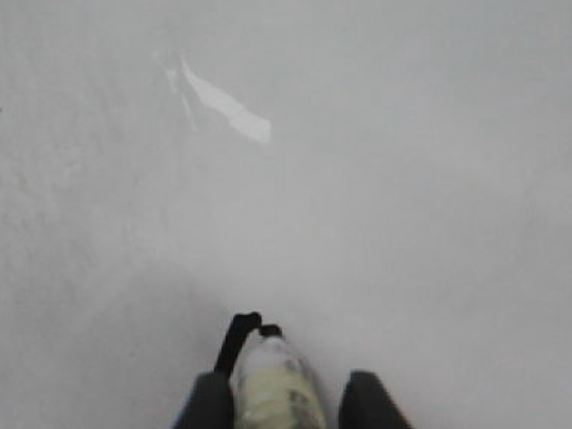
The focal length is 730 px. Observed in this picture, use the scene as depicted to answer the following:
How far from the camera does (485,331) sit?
16.2 cm

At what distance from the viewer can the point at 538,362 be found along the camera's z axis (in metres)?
0.157

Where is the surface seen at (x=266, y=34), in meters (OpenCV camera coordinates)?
(-0.005, -0.046, 0.186)

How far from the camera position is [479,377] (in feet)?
0.533

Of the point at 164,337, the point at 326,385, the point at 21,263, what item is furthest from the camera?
the point at 21,263

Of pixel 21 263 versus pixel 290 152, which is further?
pixel 21 263

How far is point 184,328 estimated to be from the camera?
19.8 centimetres

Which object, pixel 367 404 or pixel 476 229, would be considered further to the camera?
pixel 476 229

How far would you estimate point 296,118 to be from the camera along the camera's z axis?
182mm

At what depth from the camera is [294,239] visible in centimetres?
18.3

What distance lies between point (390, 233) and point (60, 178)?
102 millimetres

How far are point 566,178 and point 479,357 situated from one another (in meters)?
0.043

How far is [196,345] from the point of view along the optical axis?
0.196 metres

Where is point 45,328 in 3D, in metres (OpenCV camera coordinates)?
(-0.072, 0.034, 0.218)

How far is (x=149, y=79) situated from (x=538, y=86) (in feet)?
0.337

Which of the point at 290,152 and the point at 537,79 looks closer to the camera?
the point at 537,79

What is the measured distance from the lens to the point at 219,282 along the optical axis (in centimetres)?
19.3

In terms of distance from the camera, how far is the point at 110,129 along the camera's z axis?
0.208 meters

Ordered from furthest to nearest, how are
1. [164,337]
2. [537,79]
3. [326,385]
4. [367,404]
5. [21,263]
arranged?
[21,263] > [164,337] > [326,385] > [537,79] > [367,404]

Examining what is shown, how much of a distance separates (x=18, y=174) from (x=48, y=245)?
2.4 cm

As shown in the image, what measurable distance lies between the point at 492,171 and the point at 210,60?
8.0 centimetres

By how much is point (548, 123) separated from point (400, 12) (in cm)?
4.3

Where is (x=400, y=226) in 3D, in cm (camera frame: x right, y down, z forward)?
(2.7, 0.3, 17.1)
